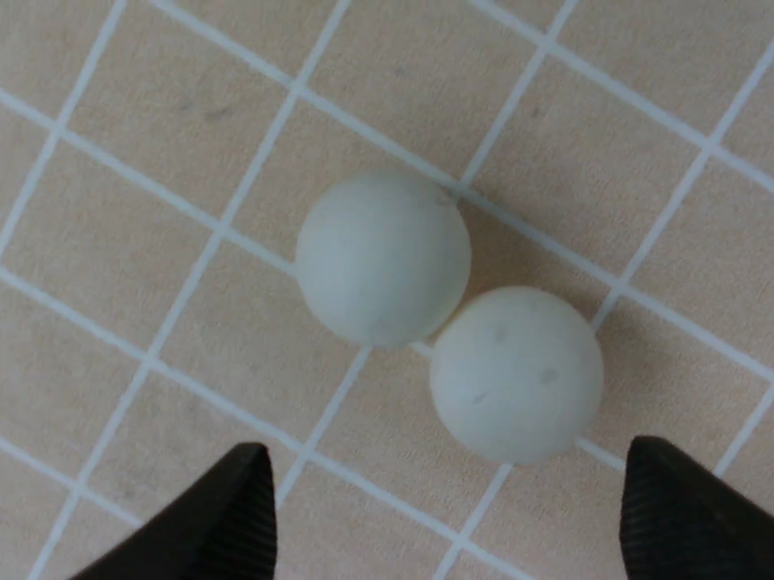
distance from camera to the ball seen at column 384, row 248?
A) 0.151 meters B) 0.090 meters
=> A
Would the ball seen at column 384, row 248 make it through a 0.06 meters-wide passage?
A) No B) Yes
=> B
